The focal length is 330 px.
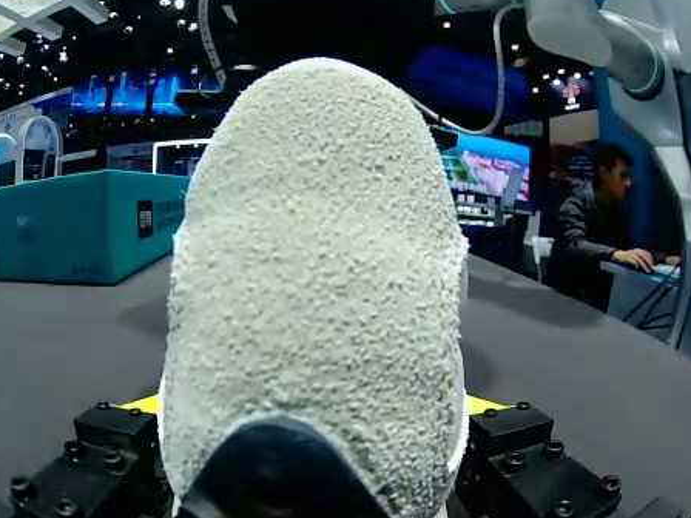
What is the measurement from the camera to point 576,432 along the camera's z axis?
127 mm

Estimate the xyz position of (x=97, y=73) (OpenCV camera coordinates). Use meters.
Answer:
(-3.983, -3.147, 3.542)

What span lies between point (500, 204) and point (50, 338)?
304.9 cm

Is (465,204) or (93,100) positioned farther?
(93,100)

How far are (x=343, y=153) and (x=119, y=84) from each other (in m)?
5.842

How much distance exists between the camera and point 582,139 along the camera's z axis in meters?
3.540

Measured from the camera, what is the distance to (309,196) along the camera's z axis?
0.065 m

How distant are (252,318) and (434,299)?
3.5 cm

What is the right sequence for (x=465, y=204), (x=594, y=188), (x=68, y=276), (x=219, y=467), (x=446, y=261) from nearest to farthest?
(x=219, y=467), (x=446, y=261), (x=68, y=276), (x=594, y=188), (x=465, y=204)

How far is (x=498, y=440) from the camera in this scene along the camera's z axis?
63mm

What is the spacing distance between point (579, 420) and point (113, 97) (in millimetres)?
5912

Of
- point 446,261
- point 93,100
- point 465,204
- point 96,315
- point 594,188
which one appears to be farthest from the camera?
point 93,100

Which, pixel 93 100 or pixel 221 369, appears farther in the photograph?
pixel 93 100

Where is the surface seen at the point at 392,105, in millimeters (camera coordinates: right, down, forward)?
(12, -38, 73)

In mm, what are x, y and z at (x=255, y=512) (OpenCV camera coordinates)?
(-15, 43, 42)

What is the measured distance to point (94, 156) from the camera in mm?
3923

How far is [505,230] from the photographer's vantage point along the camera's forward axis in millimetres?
2665

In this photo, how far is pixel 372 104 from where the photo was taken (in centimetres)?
7.1

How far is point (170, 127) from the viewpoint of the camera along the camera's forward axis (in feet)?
13.923

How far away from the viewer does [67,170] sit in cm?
381.8

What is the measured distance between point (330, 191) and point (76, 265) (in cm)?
41.0

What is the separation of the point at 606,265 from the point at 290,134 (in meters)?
1.310
